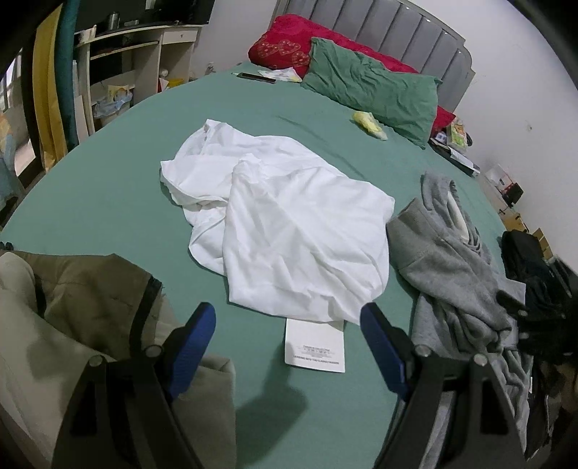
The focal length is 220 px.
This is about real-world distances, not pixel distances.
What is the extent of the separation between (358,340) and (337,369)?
0.043 meters

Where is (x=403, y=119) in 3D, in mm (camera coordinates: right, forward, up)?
(486, 719, 523)

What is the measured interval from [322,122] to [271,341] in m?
0.575

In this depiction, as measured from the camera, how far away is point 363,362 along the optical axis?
196mm

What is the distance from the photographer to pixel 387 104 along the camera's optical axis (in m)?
0.715

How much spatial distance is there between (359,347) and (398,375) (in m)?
0.158

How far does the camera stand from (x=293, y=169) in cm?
29.2

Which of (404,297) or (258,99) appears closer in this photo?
(404,297)

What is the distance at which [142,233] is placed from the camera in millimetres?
209

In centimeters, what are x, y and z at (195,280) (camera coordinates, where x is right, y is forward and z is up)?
(-8.7, 20.0, -3.3)

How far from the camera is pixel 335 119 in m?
0.601

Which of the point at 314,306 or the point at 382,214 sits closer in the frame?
the point at 314,306

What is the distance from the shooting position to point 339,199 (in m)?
0.250

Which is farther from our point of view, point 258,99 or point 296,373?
point 258,99

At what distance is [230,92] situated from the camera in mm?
535

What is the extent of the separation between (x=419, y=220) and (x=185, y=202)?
30.0cm

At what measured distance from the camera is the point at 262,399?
153 mm
